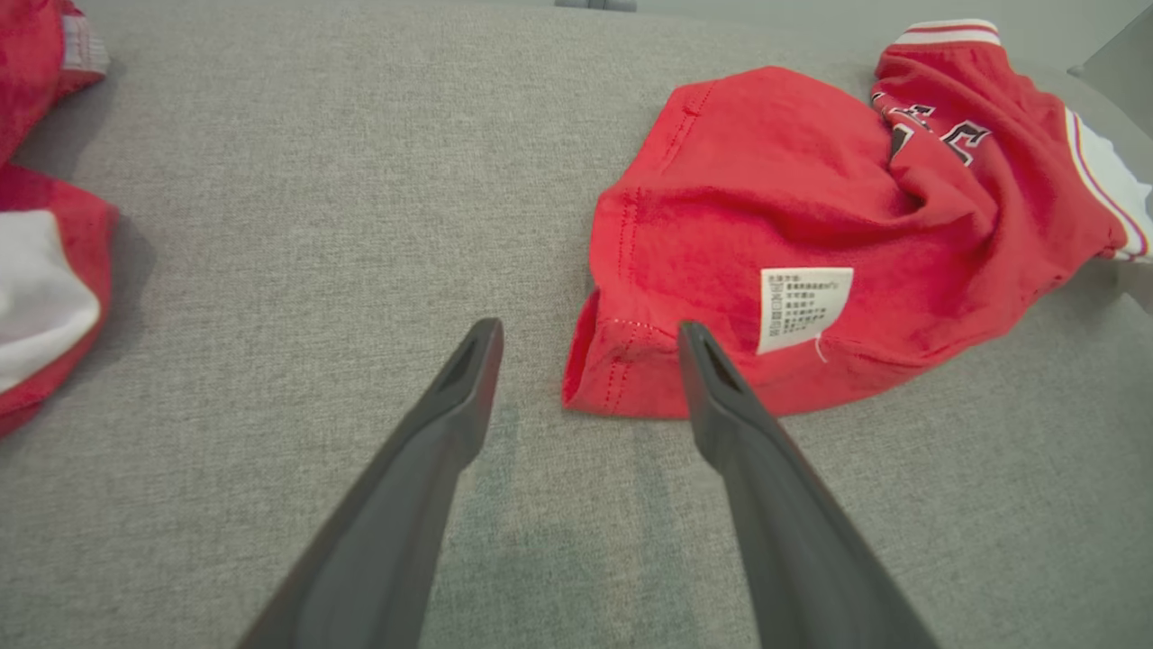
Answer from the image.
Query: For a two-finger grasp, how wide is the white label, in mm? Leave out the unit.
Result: 25
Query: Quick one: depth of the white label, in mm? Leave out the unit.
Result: 130
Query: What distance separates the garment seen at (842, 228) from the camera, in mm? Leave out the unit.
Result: 160
